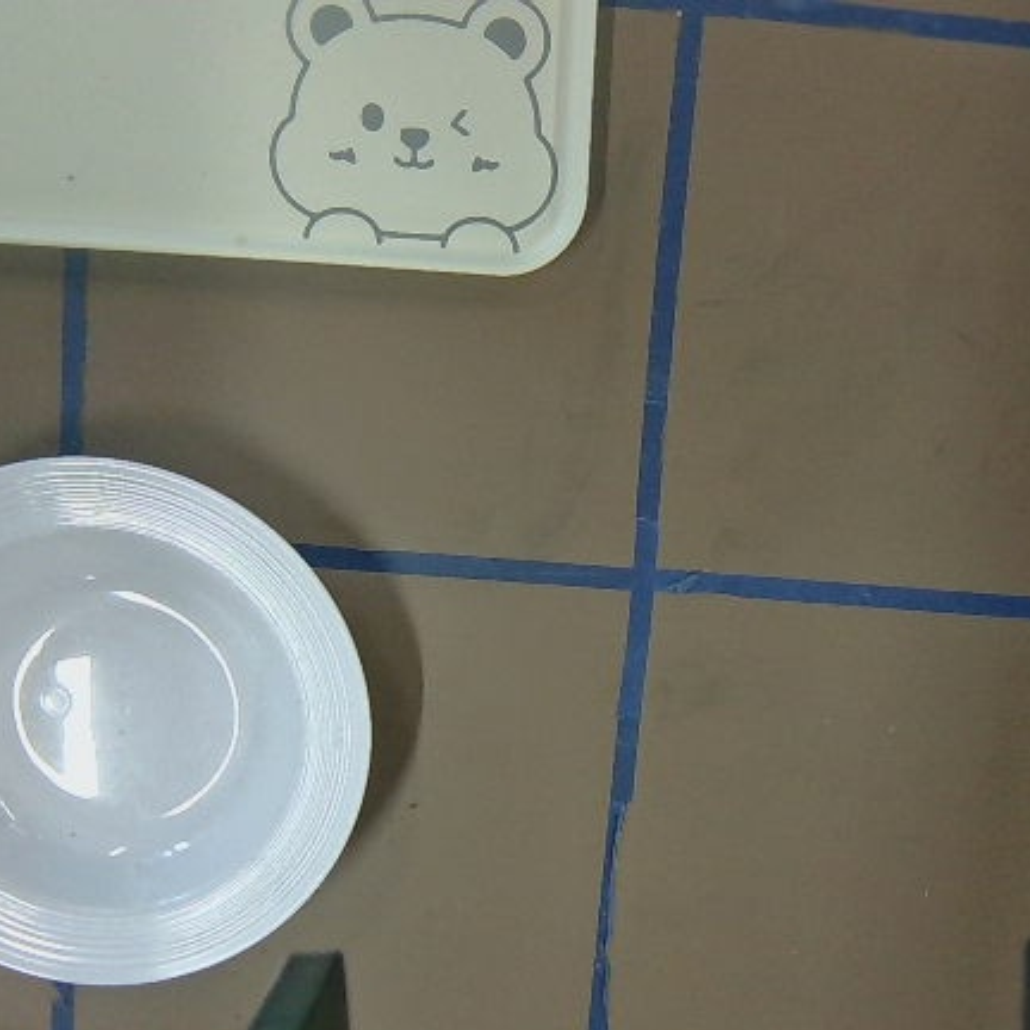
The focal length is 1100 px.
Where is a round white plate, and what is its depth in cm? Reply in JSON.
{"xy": [101, 702], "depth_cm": 47.7}
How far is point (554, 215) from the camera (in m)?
0.457
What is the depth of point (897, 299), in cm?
47.1
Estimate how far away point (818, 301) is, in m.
0.470
